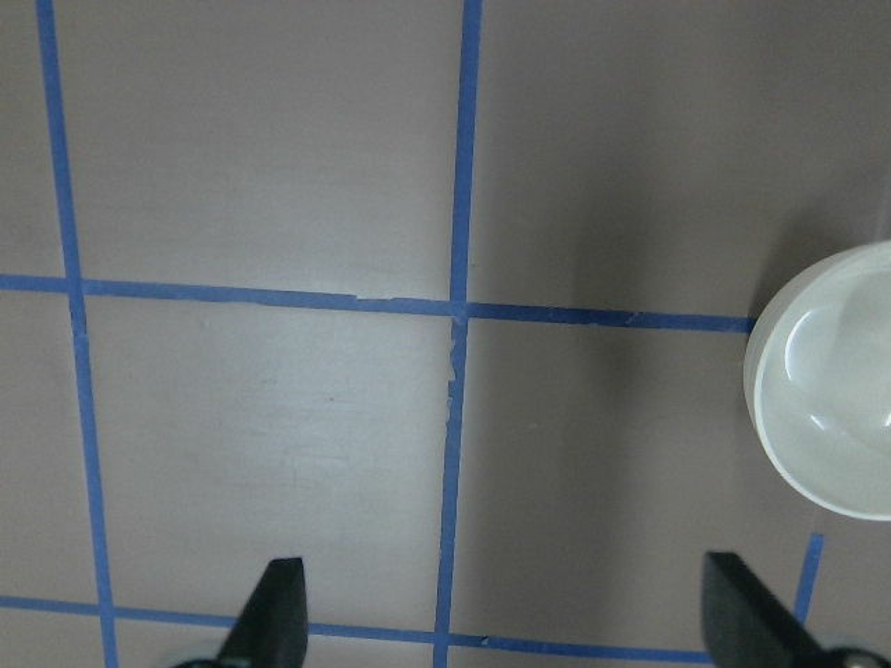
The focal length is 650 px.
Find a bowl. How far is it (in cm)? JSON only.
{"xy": [817, 354], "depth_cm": 39.0}
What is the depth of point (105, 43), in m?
0.37
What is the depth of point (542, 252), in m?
0.38
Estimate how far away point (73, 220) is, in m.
0.39
